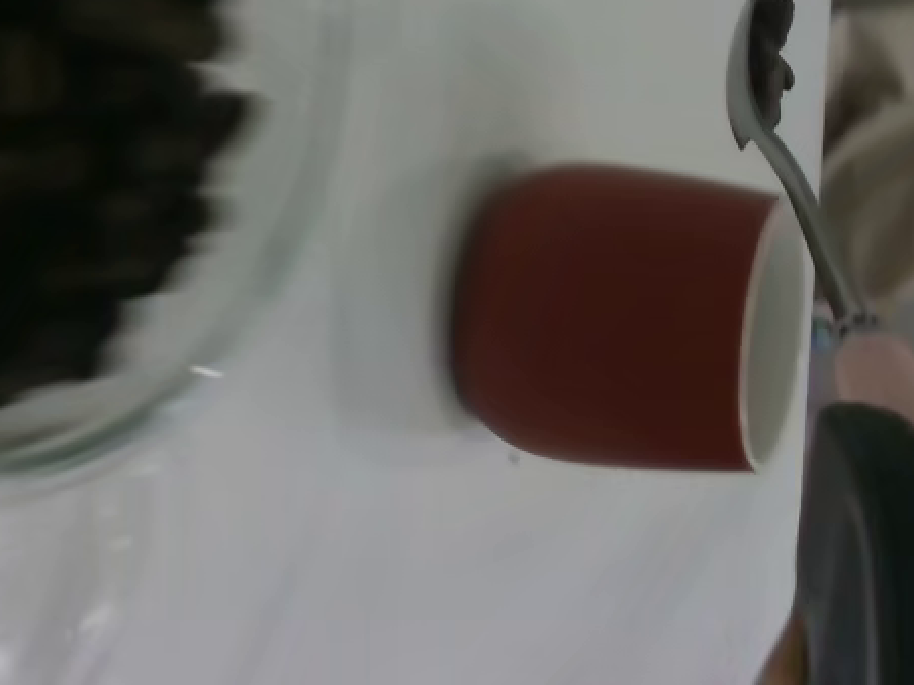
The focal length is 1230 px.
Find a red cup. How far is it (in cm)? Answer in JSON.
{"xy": [627, 326], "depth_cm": 33.0}
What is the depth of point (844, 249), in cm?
110.4
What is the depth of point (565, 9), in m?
0.430
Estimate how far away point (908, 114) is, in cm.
110.5
